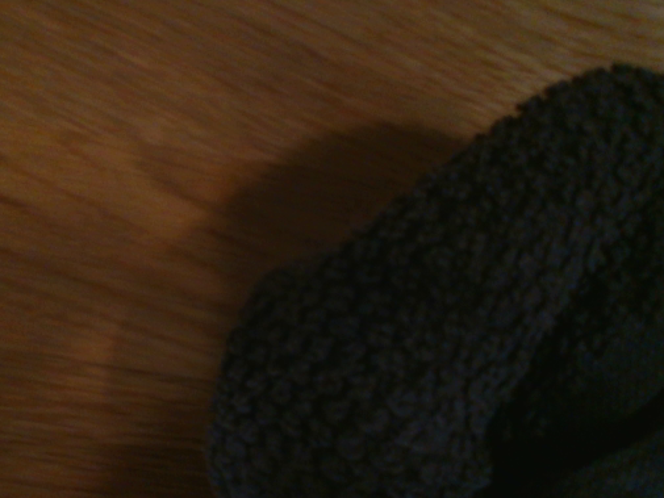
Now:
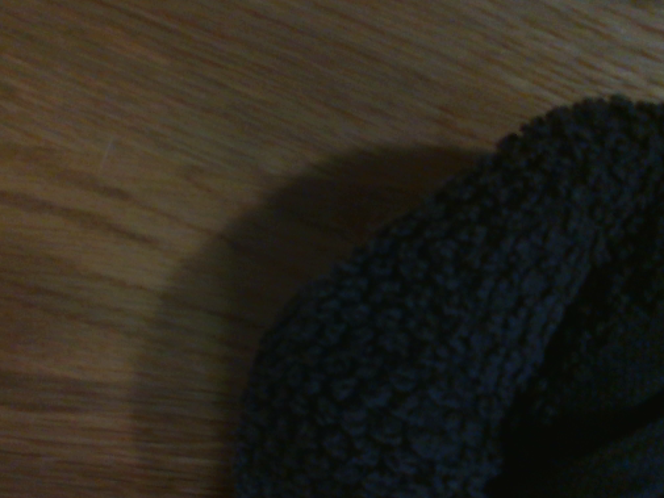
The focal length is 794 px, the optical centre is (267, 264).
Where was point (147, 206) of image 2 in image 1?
[22, 170]
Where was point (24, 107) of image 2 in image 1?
out of view
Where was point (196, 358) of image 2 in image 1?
[54, 326]
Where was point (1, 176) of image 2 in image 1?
out of view
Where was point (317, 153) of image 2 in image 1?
[199, 125]
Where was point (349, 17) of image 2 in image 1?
out of view
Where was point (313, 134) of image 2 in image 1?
[197, 106]
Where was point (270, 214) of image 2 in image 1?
[144, 185]
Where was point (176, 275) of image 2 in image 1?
[43, 241]
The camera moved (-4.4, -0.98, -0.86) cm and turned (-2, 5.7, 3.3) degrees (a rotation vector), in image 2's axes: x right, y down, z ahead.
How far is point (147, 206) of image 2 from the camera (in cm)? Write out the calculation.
In image 1: (22, 170)
Lens distortion: small
Without the rotation = (22, 170) rotated by (2, -5.7, -3.3) degrees = (-75, 155)
Disparity in x = -75 - 147 = -222 px
Pixels from centre = -75 - 267 = -342 px
Depth = (focal length × move right - pixels from centre × move ahead) / disparity = (794 × (-4.4) - (-342) × (-0.86)) / (-222) = (-3493.6 - 294.12) / (-222) = -3787.72 / (-222) = 17.1 cm
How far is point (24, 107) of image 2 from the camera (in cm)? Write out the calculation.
In image 1: out of view, so can't triangulate
Estimated depth ≈ 17.3 cm
